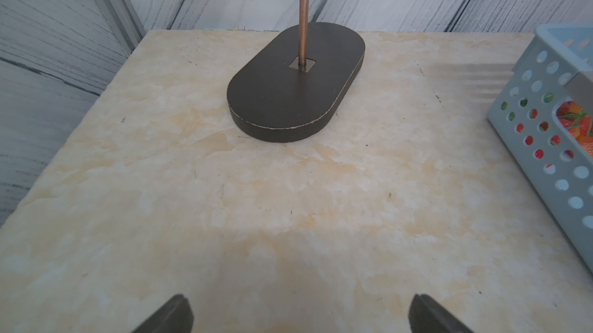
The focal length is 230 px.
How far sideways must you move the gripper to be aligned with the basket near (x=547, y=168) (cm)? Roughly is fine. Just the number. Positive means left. -21
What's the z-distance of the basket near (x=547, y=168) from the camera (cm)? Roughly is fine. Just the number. 19
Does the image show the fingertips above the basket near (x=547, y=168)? no
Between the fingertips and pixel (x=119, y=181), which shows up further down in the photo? the fingertips
